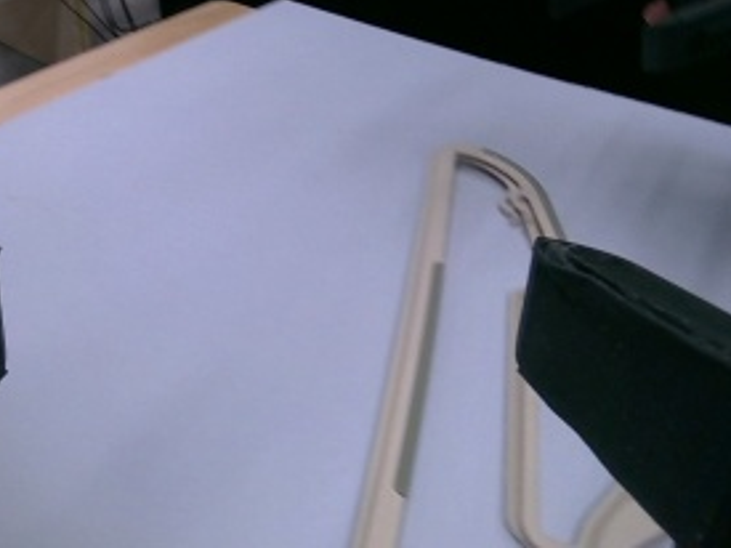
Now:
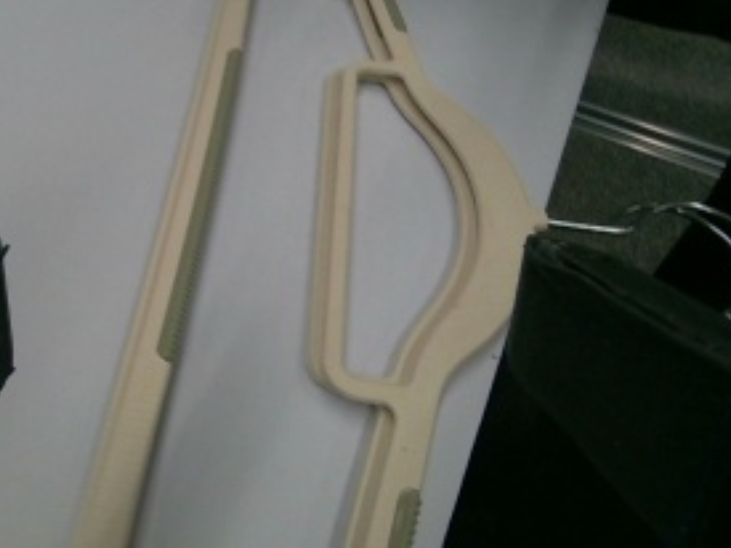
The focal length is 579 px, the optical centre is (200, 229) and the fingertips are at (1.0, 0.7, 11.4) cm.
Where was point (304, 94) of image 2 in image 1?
[492, 304]
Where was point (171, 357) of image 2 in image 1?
[403, 494]
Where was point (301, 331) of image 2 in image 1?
[501, 494]
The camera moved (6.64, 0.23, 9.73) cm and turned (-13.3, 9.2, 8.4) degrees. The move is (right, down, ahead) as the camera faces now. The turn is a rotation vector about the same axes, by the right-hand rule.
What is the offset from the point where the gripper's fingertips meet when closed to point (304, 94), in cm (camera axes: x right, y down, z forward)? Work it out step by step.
Same point in image 1: (492, 304)
Lens distortion: small
With the camera's turn undone = (492, 304) rotated by (13.3, -9.2, -8.4) degrees = (382, 134)
Disparity in x = 382 − 304 = 78 px
Pixels from centre = 382 − 200 = 182 px
Depth = (focal length × move right − pixels from centre × move ahead) / disparity = (579 × 6.64 − 182 × 9.73) / 78 = (3844.56 − 1770.86) / 78 = 2073.7 / 78 = 26.6 cm
Right of the camera = (x − centre x) × depth / focal length = (304 − 200) × 26.6 / 579 = 4.8 cm
Down from the camera = (y − centre y) × depth / focal length = (94 − 229) × 26.6 / 579 = -6.2 cm
Offset = (right, down, depth) − fingertips = (4.8, -6.2, 26.6) − (1.0, 0.7, 11.4) = (3.8, -6.9, 15.2) cm
Between the fingers? no
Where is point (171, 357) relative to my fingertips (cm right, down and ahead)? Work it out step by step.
Same point in image 1: (403, 494)
Lens distortion: small
With the camera's turn undone = (403, 494) rotated by (13.3, -9.2, -8.4) degrees = (316, 315)
Disparity in x = 316 − 171 = 145 px
Pixels from centre = 316 − 200 = 116 px
Depth = (focal length × move right − pixels from centre × move ahead) / disparity = (579 × 6.64 − 116 × 9.73) / 145 = (3844.56 − 1128.68) / 145 = 2715.88 / 145 = 18.7 cm
Right of the camera = (x − centre x) × depth / focal length = (171 − 200) × 18.7 / 579 = -0.9 cm
Down from the camera = (y − centre y) × depth / focal length = (357 − 229) × 18.7 / 579 = 4.1 cm
Offset = (right, down, depth) − fingertips = (-0.9, 4.1, 18.7) − (1.0, 0.7, 11.4) = (-1.9, 3.4, 7.3) cm
Between the fingers? no
